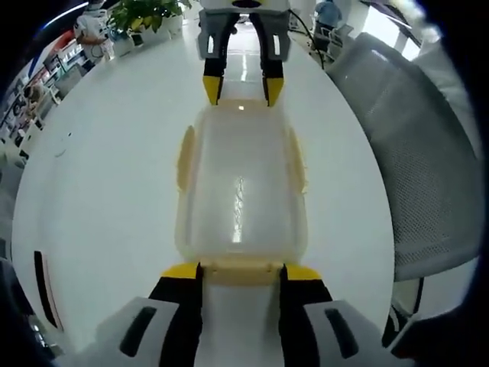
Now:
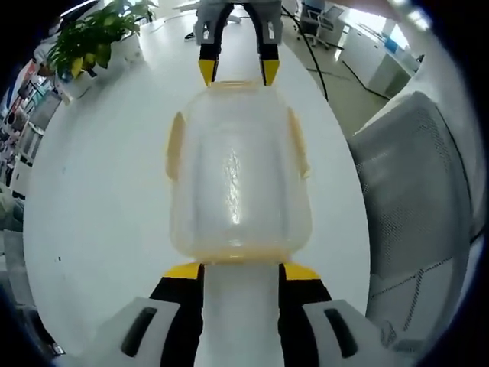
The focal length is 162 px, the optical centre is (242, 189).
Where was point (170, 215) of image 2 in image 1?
[199, 75]
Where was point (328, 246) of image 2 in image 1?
[311, 97]
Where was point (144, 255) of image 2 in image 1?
[169, 92]
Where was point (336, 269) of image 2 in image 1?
[323, 111]
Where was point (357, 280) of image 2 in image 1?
[350, 129]
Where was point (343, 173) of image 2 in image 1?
[319, 77]
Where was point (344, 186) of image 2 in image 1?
[321, 81]
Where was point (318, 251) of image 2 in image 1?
[303, 96]
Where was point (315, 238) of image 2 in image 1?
[300, 91]
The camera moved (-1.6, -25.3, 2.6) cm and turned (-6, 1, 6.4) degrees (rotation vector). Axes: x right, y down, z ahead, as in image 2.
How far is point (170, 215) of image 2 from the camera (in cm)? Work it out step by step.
In image 1: (199, 75)
Lens distortion: too large to triangulate
Depth ≈ 18.5 cm
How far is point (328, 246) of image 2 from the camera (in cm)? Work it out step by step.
In image 1: (311, 97)
Lens distortion: too large to triangulate
Depth ≈ 17.2 cm
